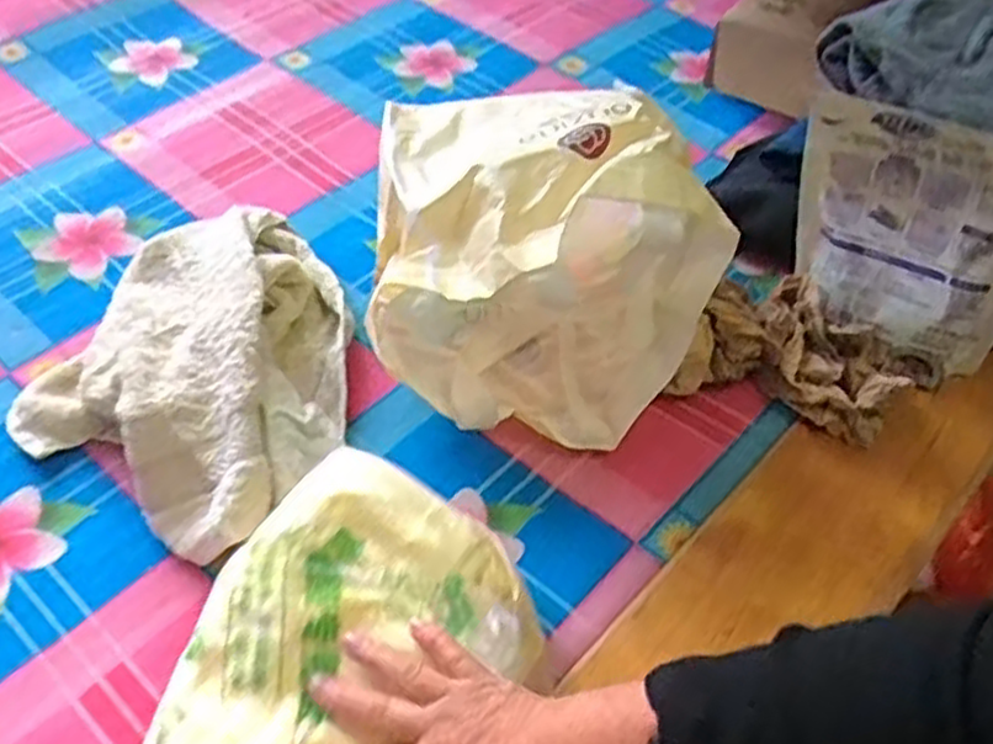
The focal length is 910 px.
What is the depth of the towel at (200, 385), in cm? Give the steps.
Edge pixels: (251, 206), (41, 459)
True span: about 26.7 cm
Span in pixels = sqrt((251 - 41)^2 + (459 - 206)^2) = 329 px
Depth = focal length * true span / span in pixels = 910 * 26.7 / 329 = 73.9 cm
